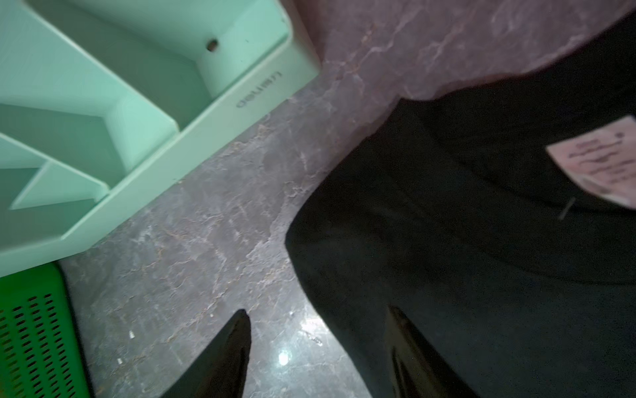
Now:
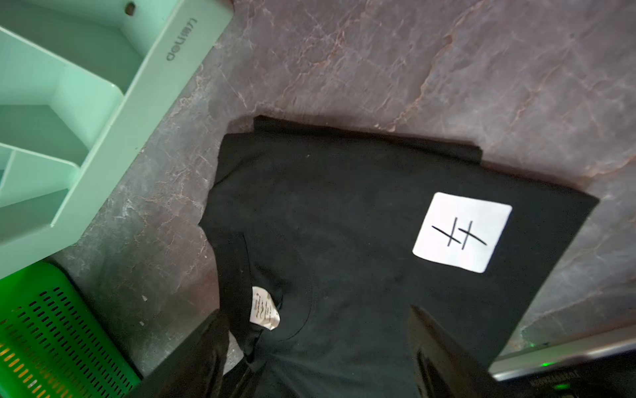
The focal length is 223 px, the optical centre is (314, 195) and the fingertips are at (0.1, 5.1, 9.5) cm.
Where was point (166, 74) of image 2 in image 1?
[230, 118]
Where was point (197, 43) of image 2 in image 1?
[273, 95]
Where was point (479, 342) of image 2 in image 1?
out of view
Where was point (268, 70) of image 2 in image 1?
[342, 138]
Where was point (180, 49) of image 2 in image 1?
[254, 98]
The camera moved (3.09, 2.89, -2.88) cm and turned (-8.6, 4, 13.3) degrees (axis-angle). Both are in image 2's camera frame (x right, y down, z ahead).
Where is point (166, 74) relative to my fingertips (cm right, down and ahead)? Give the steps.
Same point in image 1: (230, 118)
Lens distortion: small, but non-square pixels can throw off triangulation
Estimated depth ≈ 15.3 cm
Right of the camera ≈ -10.2 cm
Down from the camera ≈ -7.7 cm
Offset = (right, down, depth) - fingertips = (-10.2, -7.7, 15.3) - (0.1, 5.1, 9.5) = (-10.3, -12.8, 5.8) cm
Between the fingers? no
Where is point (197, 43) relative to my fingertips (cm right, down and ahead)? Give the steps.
Same point in image 1: (273, 95)
Lens distortion: small
Corrected for the turn = (273, 95) rotated by (8.6, -4, -13.3) degrees = (224, 65)
Shift in x = 224 - 197 = 27 px
Pixels from centre = 224 - 314 = -90 px
Depth = (focal length * move right - pixels from centre * move ahead) / shift = (223 * 3.09 - (-90) * (-2.88)) / 27 = (689.07 - 259.2) / 27 = 429.87 / 27 = 15.9 cm
Right of the camera ≈ -8.3 cm
Down from the camera ≈ -10.1 cm
Offset = (right, down, depth) - fingertips = (-8.3, -10.1, 15.9) - (0.1, 5.1, 9.5) = (-8.4, -15.2, 6.4) cm
Between the fingers? no
